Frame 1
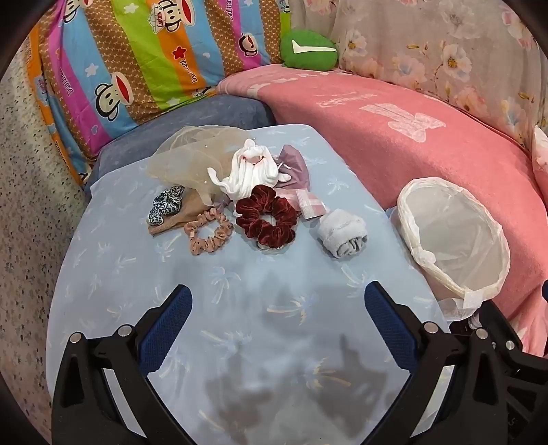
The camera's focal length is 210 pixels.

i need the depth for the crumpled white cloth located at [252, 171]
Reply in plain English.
From the viewpoint of this photo, the crumpled white cloth located at [252, 171] is 30.3 cm away.
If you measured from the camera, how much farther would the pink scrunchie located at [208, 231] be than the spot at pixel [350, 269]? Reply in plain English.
The pink scrunchie located at [208, 231] is farther from the camera than the spot at pixel [350, 269] by 5.9 cm.
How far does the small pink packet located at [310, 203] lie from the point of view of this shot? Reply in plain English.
The small pink packet located at [310, 203] sits 28.4 cm from the camera.
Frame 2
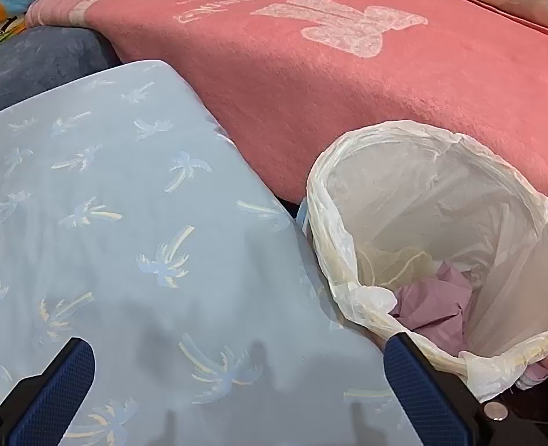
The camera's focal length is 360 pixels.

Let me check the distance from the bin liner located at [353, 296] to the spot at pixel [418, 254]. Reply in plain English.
The distance separating the bin liner located at [353, 296] and the spot at pixel [418, 254] is roughly 25.2 cm.
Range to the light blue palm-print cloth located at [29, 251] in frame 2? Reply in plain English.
The light blue palm-print cloth located at [29, 251] in frame 2 lies at roughly 24.4 cm from the camera.
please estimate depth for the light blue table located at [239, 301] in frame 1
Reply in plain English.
The estimated depth of the light blue table located at [239, 301] in frame 1 from the camera is 23.1 cm.
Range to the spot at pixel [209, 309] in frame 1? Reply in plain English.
The spot at pixel [209, 309] in frame 1 is at a depth of 22.5 cm.
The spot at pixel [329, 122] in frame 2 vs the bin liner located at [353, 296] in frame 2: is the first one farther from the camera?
Yes.
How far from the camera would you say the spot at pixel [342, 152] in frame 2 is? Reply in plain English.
The picture puts the spot at pixel [342, 152] in frame 2 at a depth of 30.2 cm.
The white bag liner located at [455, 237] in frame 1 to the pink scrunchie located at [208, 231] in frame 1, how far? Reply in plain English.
The straight-line distance between the white bag liner located at [455, 237] in frame 1 and the pink scrunchie located at [208, 231] in frame 1 is 50.3 cm.
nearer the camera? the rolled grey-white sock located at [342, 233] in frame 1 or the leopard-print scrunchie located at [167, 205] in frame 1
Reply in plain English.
Comparing how far the rolled grey-white sock located at [342, 233] in frame 1 and the leopard-print scrunchie located at [167, 205] in frame 1 are from the camera, the nearer is the rolled grey-white sock.
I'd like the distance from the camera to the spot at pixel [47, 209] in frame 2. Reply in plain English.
The z-distance from the camera to the spot at pixel [47, 209] in frame 2 is 27.4 cm.
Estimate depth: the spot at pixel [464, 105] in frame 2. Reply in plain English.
The distance between the lens and the spot at pixel [464, 105] in frame 2 is 33.1 cm.
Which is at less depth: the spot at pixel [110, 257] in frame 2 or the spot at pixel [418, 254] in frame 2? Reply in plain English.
Of the two, the spot at pixel [110, 257] in frame 2 and the spot at pixel [418, 254] in frame 2, the one nearest the camera is the spot at pixel [110, 257] in frame 2.
